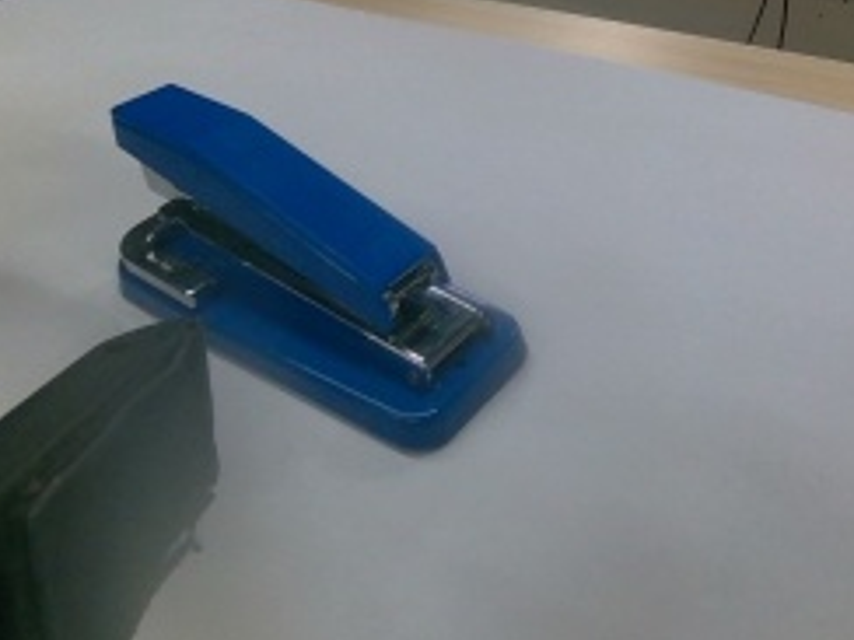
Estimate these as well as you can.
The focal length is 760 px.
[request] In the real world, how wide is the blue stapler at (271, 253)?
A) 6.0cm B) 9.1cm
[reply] A)
